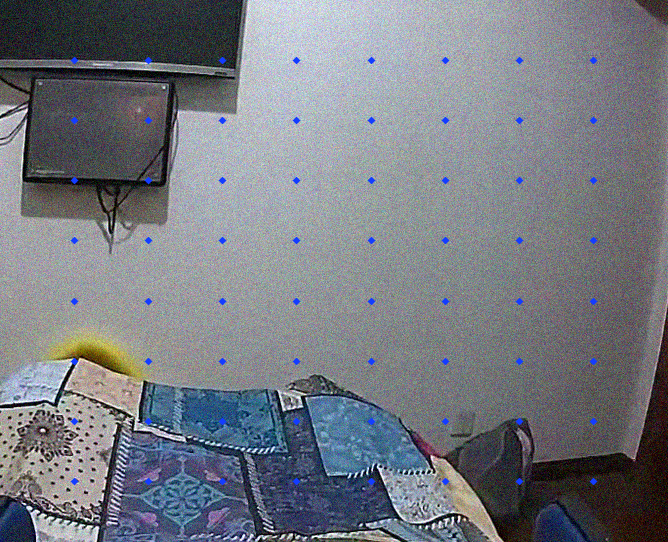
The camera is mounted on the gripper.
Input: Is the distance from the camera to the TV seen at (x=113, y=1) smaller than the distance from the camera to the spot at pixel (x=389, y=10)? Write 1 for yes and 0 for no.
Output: 1
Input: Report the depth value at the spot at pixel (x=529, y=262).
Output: about 197cm
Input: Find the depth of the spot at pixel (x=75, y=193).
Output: about 153cm
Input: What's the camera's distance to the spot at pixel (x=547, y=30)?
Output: about 190cm
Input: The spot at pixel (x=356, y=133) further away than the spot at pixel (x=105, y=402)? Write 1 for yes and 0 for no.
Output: 1
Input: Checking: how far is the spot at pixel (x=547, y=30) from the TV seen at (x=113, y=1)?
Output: about 141cm
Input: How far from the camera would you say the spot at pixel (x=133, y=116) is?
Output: about 148cm
